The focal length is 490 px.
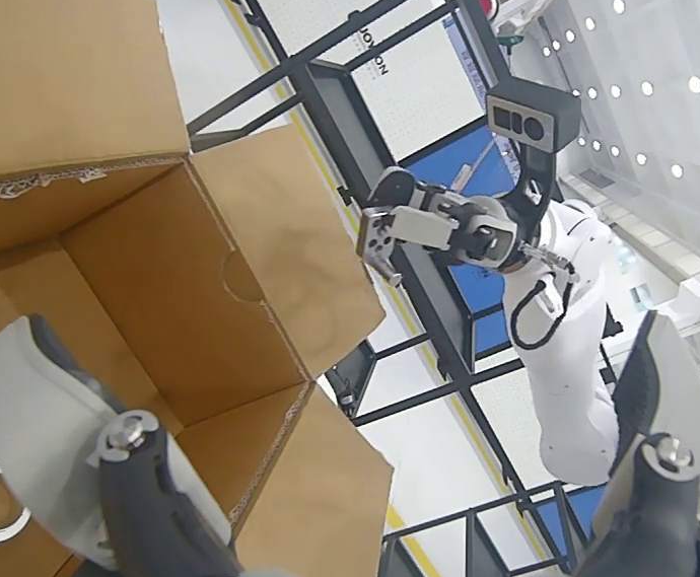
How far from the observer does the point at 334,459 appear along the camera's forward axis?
0.421 m

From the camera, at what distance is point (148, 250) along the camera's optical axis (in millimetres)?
438

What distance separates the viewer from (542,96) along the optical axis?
332 millimetres

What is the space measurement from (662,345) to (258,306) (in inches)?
14.36

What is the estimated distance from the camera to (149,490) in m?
0.081

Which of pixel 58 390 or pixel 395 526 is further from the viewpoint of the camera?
pixel 395 526

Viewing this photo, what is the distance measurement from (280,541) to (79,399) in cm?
26.5

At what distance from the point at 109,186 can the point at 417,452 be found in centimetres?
249.0

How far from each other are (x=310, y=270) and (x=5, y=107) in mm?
277

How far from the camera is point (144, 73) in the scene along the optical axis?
36.2cm

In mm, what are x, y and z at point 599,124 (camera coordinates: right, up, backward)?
(3403, 2265, -6297)

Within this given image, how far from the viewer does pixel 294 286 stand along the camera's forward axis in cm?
46.4

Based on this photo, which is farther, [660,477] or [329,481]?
[329,481]

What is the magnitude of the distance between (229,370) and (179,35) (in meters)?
2.177

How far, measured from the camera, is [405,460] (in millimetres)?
2440

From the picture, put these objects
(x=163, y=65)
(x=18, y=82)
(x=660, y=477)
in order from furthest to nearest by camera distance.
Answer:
(x=163, y=65)
(x=18, y=82)
(x=660, y=477)

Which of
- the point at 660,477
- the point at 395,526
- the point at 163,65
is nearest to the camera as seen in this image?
the point at 660,477

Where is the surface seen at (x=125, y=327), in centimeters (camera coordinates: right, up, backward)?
(-20.5, -3.5, -46.7)

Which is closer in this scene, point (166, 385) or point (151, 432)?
point (151, 432)

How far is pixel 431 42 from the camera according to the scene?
108.77 inches

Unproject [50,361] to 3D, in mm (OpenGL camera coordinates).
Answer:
(-57, -14, -97)

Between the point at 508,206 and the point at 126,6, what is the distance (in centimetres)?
32.3

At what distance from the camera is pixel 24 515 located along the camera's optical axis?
332 mm
